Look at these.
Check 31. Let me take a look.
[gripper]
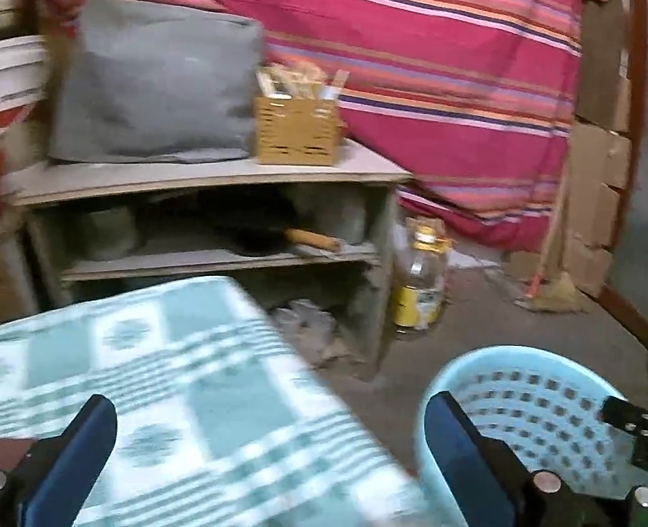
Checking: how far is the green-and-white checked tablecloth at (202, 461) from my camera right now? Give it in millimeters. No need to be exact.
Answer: Roughly 262mm.
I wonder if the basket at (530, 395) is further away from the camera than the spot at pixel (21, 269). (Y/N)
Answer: N.
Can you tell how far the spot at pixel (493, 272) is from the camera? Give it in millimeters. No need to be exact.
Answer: Roughly 1602mm.
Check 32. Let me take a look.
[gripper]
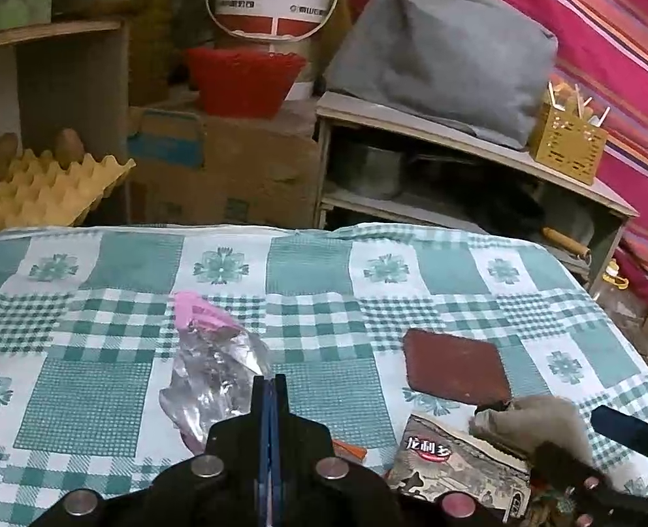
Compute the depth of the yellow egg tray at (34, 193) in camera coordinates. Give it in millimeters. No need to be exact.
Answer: Roughly 500mm.
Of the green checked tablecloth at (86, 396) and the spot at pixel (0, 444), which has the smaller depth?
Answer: The spot at pixel (0, 444).
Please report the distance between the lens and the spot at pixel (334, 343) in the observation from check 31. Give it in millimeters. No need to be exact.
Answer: Roughly 1075mm.
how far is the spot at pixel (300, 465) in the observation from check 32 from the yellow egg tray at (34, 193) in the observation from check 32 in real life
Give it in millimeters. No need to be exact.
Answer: Roughly 627mm.
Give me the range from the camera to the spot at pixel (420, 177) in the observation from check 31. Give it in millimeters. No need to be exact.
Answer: Roughly 1212mm.
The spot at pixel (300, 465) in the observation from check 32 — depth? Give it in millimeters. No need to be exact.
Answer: Roughly 79mm.
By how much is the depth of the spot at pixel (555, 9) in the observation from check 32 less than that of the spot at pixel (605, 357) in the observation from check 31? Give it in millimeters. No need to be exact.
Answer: 360mm.
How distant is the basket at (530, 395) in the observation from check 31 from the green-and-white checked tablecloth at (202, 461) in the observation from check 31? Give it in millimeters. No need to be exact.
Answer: Roughly 336mm.
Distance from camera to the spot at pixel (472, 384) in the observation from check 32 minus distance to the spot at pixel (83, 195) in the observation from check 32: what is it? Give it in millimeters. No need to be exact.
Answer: Roughly -252mm.
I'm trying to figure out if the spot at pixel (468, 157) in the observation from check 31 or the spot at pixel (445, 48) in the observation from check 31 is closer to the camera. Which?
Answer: The spot at pixel (445, 48) in the observation from check 31.
